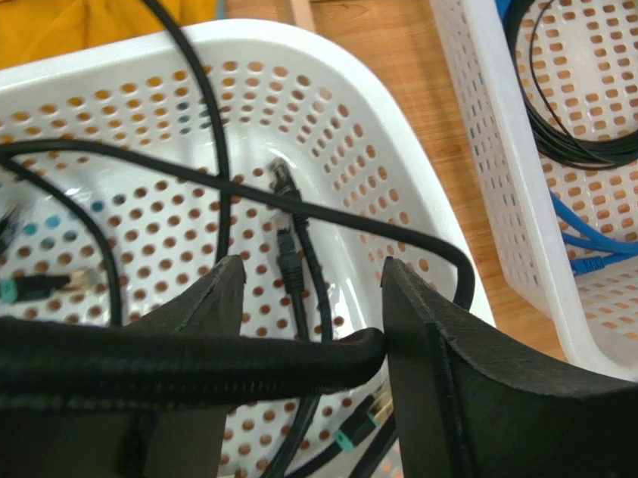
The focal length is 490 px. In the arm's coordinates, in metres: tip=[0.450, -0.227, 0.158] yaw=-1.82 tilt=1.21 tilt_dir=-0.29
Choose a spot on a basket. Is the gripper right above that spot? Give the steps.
Basket: at (309, 108)
Where the gripper would land: (285, 321)
Offset right in the image ≈ 0.005 m
Offset up in the image ≈ 0.100 m
Image right, in the arm's axes = (cos(yaw), sin(yaw)) = (cos(-1.82), sin(-1.82)) = (-0.247, -0.969)
Image up, in the arm's axes = (-sin(yaw), cos(yaw)) = (0.969, -0.247)
Move = offset right × image right + offset up × image up = 0.005 × (-0.247, -0.969) + 0.100 × (0.969, -0.247) = (0.096, -0.030) m
New position = tip + move = (0.450, -0.227) + (0.096, -0.030) = (0.546, -0.257) m
Distance to move = √(0.096² + (-0.030)²) = 0.101 m
Lined up (within 0.02 m)? 0.101 ≥ 0.02, so no
